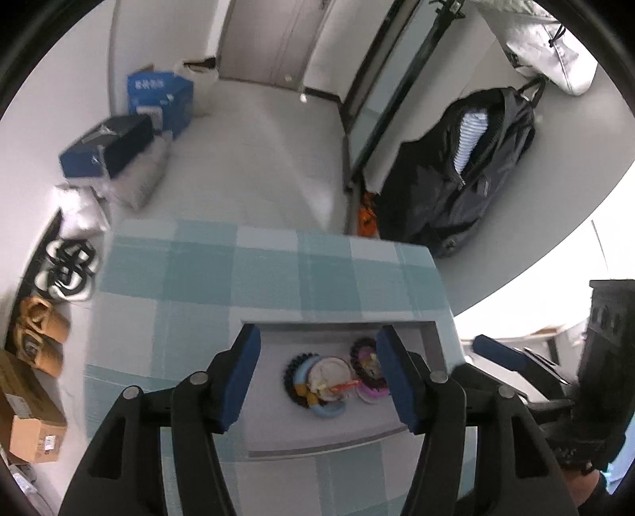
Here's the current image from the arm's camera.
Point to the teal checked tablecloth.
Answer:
(246,278)
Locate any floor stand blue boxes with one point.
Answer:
(159,95)
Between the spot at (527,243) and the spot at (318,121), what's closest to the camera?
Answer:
The spot at (527,243) is nearer.
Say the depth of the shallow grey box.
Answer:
Close to 18.5 cm.
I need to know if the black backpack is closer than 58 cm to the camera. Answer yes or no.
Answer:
Yes
